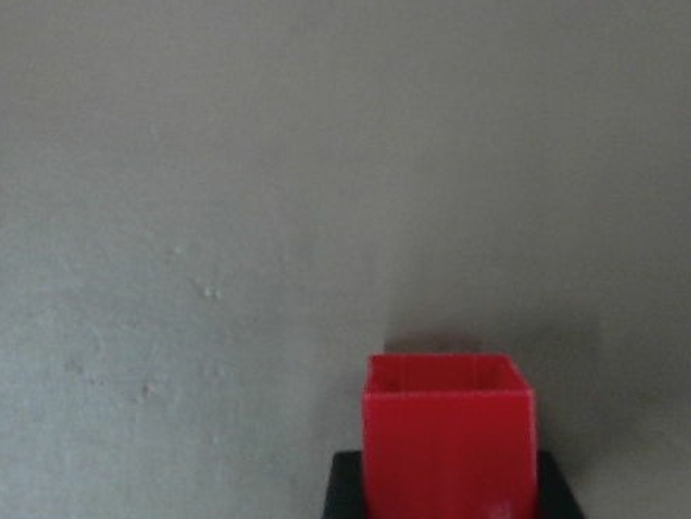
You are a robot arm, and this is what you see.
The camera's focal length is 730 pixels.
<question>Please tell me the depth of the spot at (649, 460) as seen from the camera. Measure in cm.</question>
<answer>16.6 cm.</answer>
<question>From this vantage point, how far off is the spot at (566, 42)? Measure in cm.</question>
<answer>15.7 cm.</answer>
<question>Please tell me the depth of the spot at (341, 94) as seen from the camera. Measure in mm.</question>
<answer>161 mm.</answer>
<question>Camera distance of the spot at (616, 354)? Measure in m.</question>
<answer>0.164 m.</answer>
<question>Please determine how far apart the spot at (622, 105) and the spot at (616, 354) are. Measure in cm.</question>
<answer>5.6 cm.</answer>
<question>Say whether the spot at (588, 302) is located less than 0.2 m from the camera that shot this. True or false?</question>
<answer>True.</answer>
